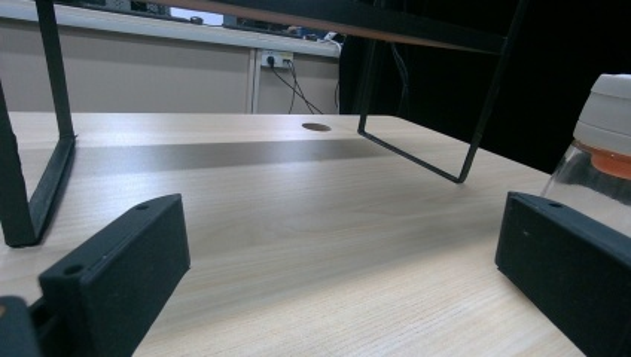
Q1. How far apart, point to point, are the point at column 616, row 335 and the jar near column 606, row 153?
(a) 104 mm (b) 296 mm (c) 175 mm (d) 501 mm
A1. c

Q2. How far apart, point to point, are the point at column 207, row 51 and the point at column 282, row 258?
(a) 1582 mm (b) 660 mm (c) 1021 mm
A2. a

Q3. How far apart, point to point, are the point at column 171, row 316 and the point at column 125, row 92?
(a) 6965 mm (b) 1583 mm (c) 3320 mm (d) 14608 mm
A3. b

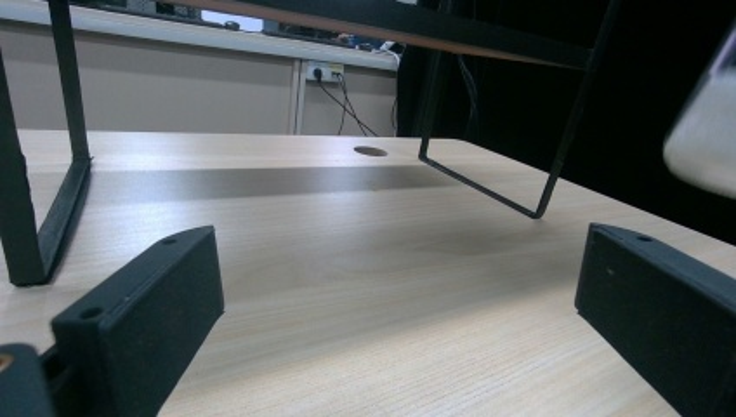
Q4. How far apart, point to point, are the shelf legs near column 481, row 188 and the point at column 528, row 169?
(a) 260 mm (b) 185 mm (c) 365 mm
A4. a

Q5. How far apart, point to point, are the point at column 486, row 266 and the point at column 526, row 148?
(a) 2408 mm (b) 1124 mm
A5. b

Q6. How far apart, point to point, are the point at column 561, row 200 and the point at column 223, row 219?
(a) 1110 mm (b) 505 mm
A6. b

